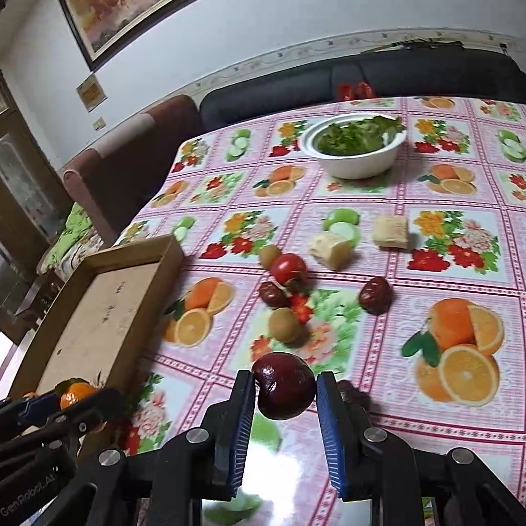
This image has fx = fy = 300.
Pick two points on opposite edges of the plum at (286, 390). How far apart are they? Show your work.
Actual span ≈ 2.9 cm
Opposite edges: (280, 352), (291, 418)
Span in the image = √((291 - 280)² + (418 - 352)²) = 67 px
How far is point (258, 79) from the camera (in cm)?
128.5
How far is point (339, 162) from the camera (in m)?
0.320
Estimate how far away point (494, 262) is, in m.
0.217
